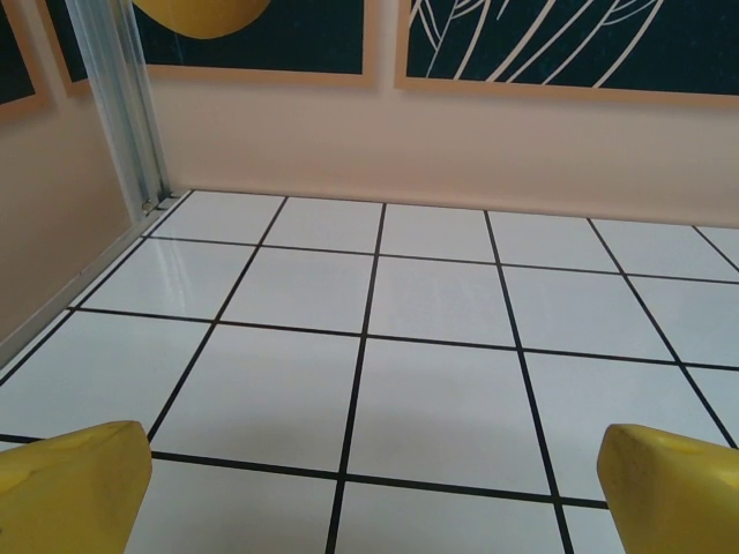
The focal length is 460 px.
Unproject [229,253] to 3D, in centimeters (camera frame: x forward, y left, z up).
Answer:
(37.8, 11.4, 2.2)

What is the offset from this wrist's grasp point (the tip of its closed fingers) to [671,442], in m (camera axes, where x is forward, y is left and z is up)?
(-0.011, -0.054, 0.004)

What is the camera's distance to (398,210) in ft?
1.478

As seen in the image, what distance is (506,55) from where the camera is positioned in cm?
41.6

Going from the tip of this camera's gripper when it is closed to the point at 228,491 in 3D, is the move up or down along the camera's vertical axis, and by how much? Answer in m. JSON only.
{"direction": "down", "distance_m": 0.063}

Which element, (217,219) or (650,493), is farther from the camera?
(217,219)

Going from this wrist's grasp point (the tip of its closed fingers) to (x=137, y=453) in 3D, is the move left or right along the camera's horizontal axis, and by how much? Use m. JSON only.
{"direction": "left", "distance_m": 0.047}

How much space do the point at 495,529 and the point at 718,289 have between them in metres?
0.287

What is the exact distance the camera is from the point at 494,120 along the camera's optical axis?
1.467 feet

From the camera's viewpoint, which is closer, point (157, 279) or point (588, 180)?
point (157, 279)

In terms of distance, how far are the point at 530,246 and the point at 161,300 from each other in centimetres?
30.3

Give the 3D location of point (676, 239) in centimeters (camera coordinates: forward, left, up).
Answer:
(41.8, -28.5, 3.7)

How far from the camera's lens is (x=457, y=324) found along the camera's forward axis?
0.311m

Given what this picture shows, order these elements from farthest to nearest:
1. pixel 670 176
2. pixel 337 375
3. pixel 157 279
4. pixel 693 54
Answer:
1. pixel 670 176
2. pixel 693 54
3. pixel 157 279
4. pixel 337 375

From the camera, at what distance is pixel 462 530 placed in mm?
197

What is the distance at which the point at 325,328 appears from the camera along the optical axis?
0.304 metres

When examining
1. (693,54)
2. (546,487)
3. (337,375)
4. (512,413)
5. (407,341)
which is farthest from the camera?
(693,54)

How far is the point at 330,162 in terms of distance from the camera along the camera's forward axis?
0.486 m

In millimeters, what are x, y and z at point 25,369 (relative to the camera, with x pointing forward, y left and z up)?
(266, 201, -53)

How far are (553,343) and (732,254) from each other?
0.767 feet

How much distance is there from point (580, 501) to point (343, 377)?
0.134 metres

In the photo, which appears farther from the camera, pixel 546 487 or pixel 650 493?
pixel 546 487

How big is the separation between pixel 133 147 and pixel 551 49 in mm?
414

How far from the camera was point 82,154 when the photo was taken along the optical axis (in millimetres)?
412

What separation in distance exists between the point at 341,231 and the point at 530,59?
0.770 ft

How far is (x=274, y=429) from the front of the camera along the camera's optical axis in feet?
0.777

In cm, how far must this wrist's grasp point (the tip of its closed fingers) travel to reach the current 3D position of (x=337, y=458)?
14.2
